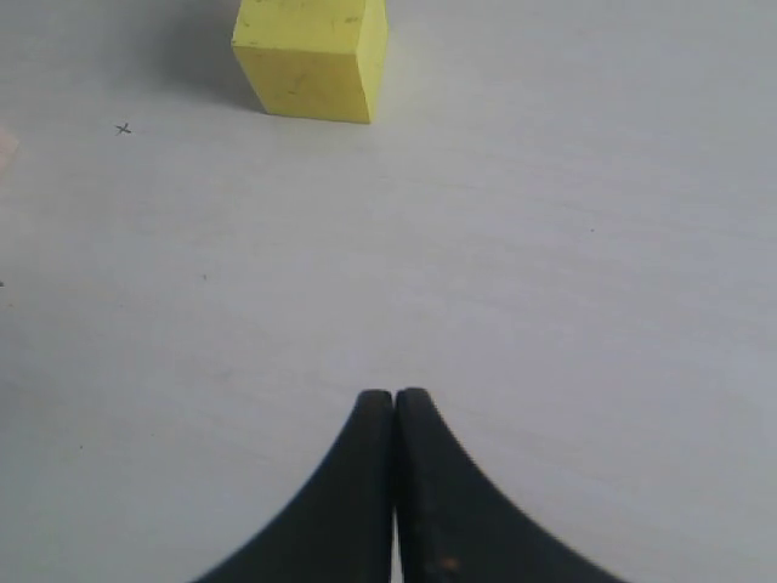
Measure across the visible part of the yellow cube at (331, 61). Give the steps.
Actual span ≈ 7.6 cm
Edge pixels: (239, 61), (383, 61)
Span in the image = 383 − 239 = 144 px
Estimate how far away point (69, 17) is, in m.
0.373
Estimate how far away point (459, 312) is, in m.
0.293
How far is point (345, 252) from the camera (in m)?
0.308
